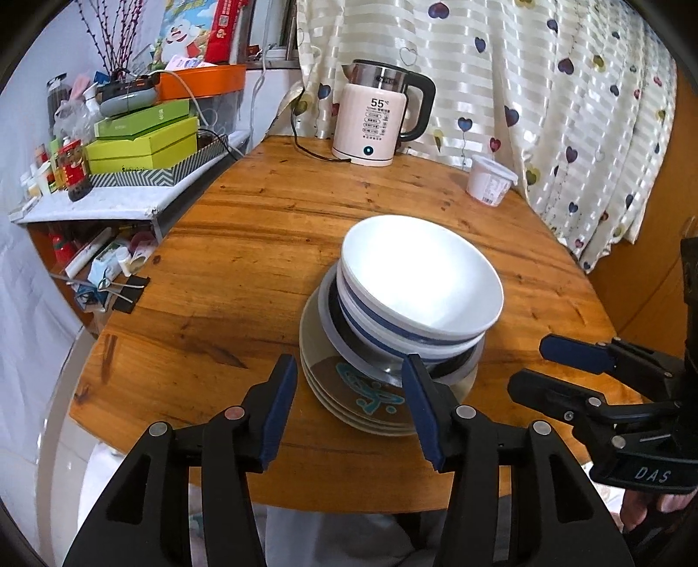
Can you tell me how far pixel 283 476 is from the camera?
15.1cm

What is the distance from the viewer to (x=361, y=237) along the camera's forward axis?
0.585 ft

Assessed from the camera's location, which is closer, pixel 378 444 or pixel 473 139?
pixel 378 444

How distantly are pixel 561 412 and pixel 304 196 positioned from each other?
41.0 cm

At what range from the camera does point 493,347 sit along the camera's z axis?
0.26m

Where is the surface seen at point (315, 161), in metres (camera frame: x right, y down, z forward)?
(-0.066, -0.274, 0.513)

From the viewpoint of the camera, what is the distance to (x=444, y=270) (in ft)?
0.65

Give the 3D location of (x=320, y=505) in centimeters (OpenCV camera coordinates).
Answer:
(-1.8, 14.5, 14.0)

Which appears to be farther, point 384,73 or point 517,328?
point 384,73

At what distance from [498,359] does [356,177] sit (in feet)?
1.32

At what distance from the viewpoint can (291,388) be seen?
10.5 centimetres

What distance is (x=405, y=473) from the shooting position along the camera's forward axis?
0.16 metres

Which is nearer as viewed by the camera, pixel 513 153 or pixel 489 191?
pixel 489 191

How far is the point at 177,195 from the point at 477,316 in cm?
49.8

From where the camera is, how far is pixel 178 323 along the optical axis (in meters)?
0.22

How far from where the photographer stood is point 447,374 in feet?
0.51

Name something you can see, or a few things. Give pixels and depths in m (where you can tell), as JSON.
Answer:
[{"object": "counter", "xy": [244, 262], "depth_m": 0.283}, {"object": "curtain", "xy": [545, 87]}, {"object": "top bowl", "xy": [421, 275], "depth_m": 0.199}]

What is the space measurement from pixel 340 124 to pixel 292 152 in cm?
12.7
